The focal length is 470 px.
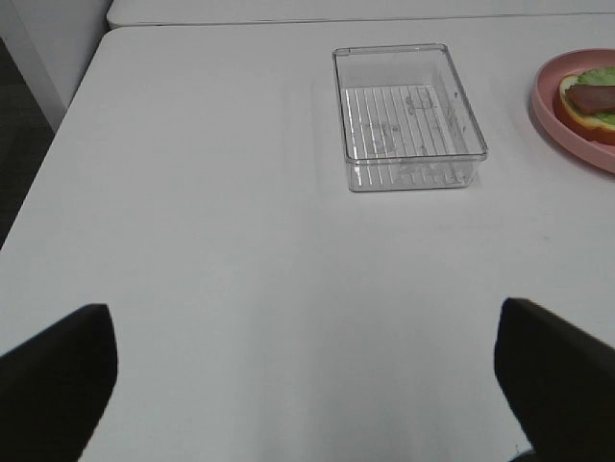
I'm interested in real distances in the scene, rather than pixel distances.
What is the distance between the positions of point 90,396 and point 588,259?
1.424 ft

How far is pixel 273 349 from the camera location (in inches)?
14.68

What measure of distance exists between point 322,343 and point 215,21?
1.690 ft

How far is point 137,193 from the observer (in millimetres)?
482

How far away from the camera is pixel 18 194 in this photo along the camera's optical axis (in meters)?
1.498

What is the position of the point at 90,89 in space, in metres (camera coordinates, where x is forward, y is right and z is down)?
(0.596, -0.268, -0.151)

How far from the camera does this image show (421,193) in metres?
0.476

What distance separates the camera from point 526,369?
0.355 ft

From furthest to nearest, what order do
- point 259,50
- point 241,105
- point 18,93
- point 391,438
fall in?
point 18,93, point 259,50, point 241,105, point 391,438

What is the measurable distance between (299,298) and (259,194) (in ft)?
0.412

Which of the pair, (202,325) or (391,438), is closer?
(391,438)

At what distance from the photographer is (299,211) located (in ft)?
1.522

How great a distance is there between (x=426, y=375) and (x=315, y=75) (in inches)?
15.57

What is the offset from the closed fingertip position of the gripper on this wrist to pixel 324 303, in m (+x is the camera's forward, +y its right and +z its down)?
(0.277, 0.016, 0.047)

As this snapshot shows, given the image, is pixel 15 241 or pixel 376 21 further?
pixel 376 21

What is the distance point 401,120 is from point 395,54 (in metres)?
0.082

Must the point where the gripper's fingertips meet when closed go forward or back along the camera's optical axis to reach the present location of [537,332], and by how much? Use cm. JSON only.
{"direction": "back", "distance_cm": 1.8}

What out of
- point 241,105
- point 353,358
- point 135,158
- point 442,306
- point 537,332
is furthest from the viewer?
point 241,105

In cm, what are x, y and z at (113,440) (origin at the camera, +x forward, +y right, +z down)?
(33.3, -13.3, 16.0)

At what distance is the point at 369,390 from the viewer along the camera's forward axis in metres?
0.351

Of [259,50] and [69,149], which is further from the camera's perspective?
[259,50]

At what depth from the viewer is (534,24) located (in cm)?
67.4

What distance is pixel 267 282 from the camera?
16.23 inches

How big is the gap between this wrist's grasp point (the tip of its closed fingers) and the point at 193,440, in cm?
25.9

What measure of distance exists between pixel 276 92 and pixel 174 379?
361 mm

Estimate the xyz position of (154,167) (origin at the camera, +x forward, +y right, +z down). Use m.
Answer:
(0.506, -0.161, -0.045)

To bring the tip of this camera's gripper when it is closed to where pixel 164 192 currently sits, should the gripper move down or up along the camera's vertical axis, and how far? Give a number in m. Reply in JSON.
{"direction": "up", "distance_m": 0.049}
